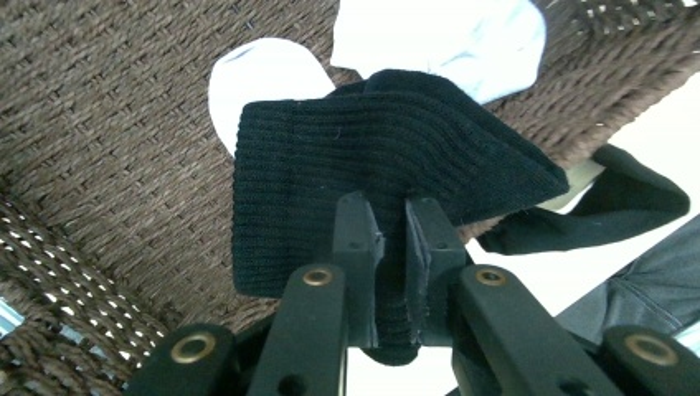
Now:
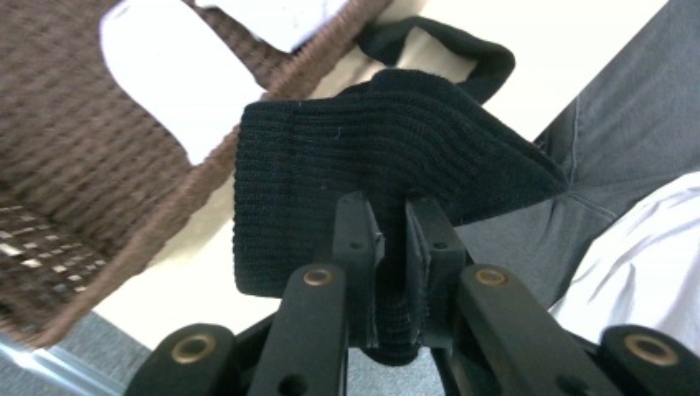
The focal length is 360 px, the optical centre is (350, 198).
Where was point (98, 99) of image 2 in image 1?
[189, 147]
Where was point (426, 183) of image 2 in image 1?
moved
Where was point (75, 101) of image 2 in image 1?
[161, 145]
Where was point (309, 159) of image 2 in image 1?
moved
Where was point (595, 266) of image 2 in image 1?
hidden
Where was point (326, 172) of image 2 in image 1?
moved
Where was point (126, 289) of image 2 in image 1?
hidden
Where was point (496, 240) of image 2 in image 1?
hidden
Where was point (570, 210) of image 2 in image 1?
[627, 306]
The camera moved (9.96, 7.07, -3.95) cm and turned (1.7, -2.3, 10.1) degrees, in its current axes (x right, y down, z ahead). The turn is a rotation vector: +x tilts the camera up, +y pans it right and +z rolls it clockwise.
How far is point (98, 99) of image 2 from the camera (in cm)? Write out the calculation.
Same point in image 1: (189, 147)
Lens distortion: small
With the camera's turn undone = (189, 147) rotated by (-1.7, 2.3, -10.1) degrees = (201, 186)
Disparity in x = 201 - 98 = 103 px
Pixels from centre = 201 - 350 = -149 px
Depth = (focal length * move right - pixels from centre * move ahead) / disparity = (360 * 9.96 - (-149) * (-3.95)) / 103 = (3585.6 - 588.55) / 103 = 2997.05 / 103 = 29.1 cm
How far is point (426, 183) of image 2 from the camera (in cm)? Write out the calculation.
Same point in image 1: it moved, so can't triangulate
Depth by eye ≈ 12.9 cm
